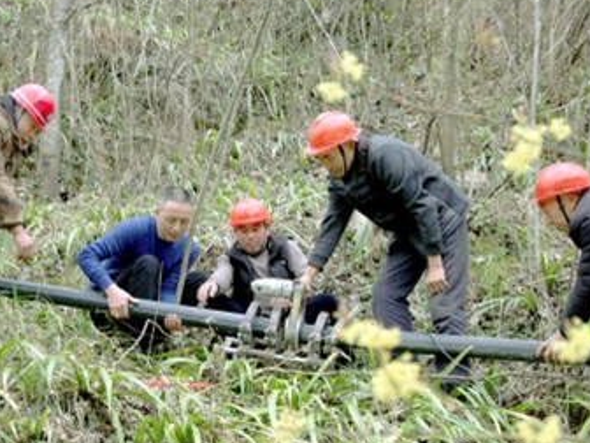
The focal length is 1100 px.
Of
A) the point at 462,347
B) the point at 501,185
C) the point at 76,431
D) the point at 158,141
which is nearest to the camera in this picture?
the point at 76,431

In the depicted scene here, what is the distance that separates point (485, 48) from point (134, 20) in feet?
10.8

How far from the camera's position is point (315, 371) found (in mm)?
5496

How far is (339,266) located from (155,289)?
173 cm

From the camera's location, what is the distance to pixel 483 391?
5456mm

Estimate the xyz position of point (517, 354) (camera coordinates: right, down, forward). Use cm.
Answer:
(105, 63, 528)

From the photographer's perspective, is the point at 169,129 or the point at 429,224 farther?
the point at 169,129

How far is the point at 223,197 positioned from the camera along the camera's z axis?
26.7 feet

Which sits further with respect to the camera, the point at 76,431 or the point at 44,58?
the point at 44,58

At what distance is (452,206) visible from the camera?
231 inches

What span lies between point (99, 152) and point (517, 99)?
130 inches

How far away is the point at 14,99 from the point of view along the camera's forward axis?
18.1ft

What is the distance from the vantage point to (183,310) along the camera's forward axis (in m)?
5.69

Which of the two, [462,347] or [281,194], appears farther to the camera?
[281,194]

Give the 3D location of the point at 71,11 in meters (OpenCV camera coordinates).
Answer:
(-1.72, -1.61, 8.37)

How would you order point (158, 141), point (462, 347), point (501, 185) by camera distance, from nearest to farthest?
point (462, 347), point (501, 185), point (158, 141)

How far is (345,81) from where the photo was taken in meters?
7.79

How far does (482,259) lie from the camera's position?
7.22 meters

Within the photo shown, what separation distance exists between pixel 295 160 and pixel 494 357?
12.6 ft

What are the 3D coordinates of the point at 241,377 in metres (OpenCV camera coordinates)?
(-0.26, 0.75, 5.25)

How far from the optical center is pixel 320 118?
18.0 ft

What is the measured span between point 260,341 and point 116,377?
98 cm

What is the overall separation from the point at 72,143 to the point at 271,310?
4324mm
